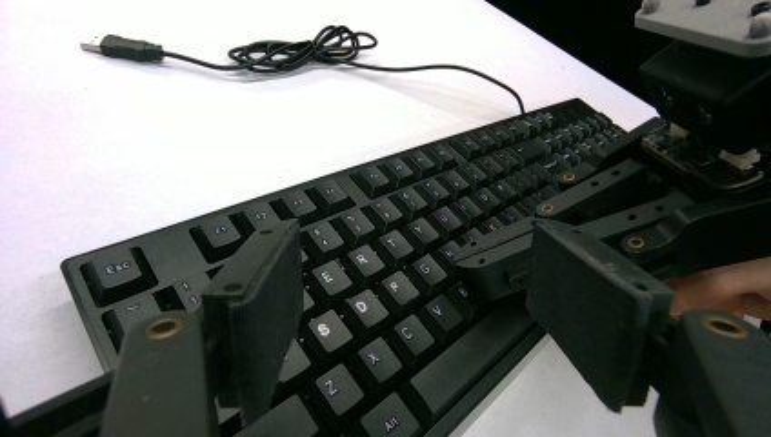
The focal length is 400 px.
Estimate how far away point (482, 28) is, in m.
0.525
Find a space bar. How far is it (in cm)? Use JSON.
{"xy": [453, 372], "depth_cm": 15.5}
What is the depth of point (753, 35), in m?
0.127
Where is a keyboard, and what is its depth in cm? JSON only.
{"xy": [406, 348], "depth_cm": 15.5}
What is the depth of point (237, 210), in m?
0.175
